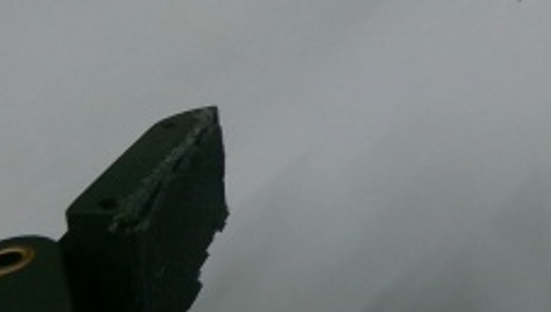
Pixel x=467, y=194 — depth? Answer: It's 6 in away.
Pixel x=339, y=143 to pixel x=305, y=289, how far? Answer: Straight line: 2 in.
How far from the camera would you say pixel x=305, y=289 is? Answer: Pixel x=305, y=289 sits about 6 in away.
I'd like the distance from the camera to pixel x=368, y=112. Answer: Estimated at 7 in.
